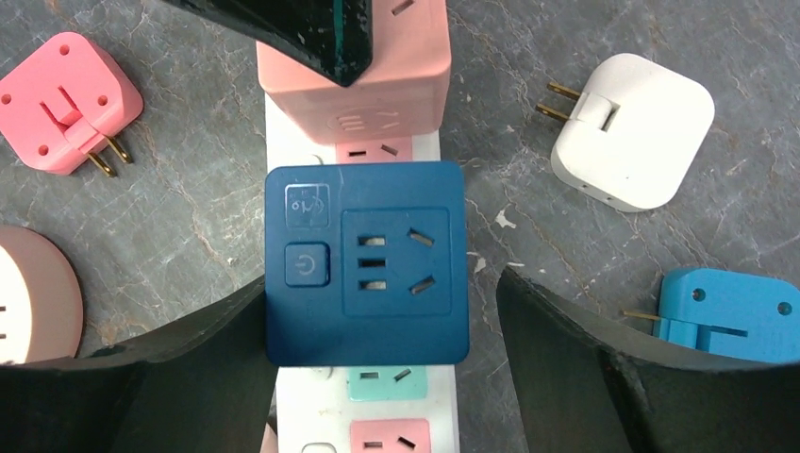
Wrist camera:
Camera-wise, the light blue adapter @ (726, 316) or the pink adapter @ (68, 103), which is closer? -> light blue adapter
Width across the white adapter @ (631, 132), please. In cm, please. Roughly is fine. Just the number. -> 6
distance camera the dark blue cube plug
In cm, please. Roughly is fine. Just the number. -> 12
